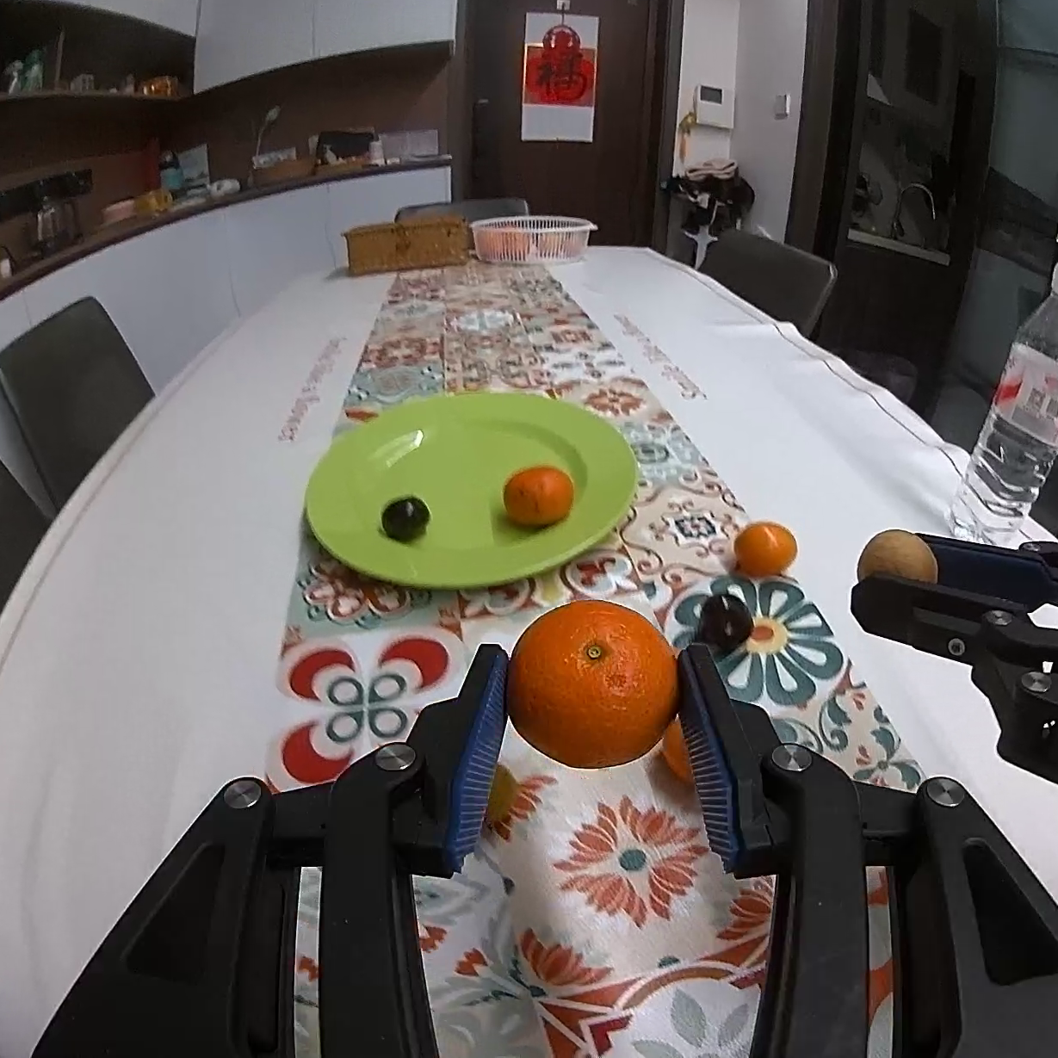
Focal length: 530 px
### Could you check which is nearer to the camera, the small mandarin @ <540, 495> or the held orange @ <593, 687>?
The held orange is in front.

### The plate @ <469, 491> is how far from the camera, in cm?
Roughly 34.0cm from the viewpoint.

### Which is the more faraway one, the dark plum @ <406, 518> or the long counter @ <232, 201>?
The farther one is the long counter.

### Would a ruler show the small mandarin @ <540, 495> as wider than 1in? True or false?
True.

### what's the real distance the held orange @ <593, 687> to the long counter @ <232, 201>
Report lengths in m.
About 2.187m.

